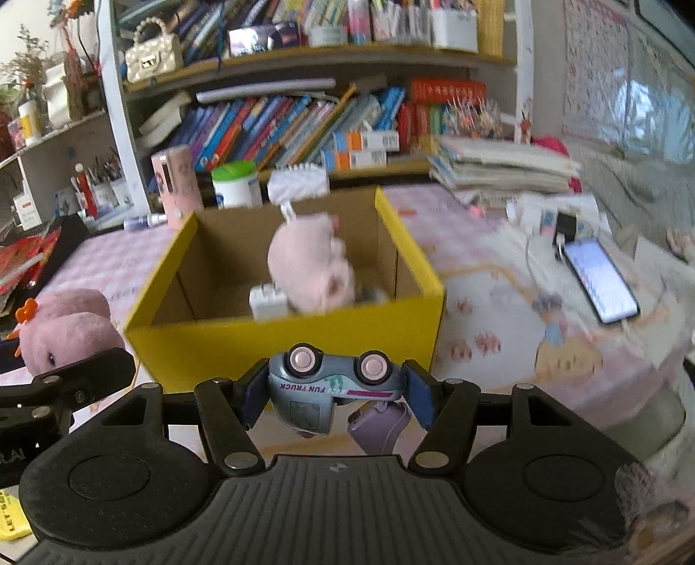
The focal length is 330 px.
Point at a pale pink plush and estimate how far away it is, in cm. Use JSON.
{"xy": [307, 264], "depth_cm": 30.2}
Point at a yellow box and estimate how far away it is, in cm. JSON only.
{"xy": [191, 328], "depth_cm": 21.3}
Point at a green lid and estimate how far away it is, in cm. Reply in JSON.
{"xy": [237, 169], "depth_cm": 60.0}
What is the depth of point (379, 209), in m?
0.380
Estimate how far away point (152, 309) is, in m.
0.258
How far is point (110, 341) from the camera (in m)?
0.115
